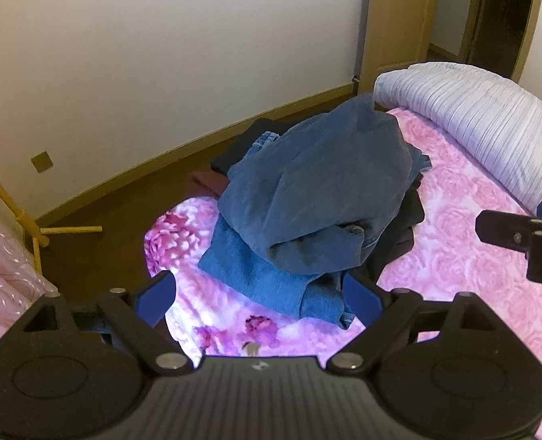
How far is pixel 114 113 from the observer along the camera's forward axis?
1.117 m

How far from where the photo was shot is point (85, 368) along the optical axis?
0.170 ft

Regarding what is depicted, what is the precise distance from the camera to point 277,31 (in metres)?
1.304

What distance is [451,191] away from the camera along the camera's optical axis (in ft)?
2.146

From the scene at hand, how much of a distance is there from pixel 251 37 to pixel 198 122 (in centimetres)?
50.3

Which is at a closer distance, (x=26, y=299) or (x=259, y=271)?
(x=259, y=271)

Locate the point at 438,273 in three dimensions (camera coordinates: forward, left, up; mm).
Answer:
(521, -327, -108)

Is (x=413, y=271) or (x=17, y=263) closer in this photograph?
(x=413, y=271)

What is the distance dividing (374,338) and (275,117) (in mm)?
1741

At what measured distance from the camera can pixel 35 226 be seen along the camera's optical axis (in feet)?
3.090

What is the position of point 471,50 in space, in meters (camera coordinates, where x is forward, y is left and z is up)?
(2.532, -2.383, 1.931)

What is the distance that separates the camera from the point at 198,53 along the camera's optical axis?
1162 mm

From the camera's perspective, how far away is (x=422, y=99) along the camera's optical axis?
77.3 centimetres

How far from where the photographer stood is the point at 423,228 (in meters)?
0.588

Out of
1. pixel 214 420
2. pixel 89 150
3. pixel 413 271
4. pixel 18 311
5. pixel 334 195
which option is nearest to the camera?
pixel 214 420

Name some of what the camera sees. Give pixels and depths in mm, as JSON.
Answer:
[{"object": "brown floor", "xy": [113, 219], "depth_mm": 1264}, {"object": "pink floral bedspread", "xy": [467, 250], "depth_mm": 553}]

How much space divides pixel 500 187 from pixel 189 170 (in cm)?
131.8

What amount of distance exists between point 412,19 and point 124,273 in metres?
2.373
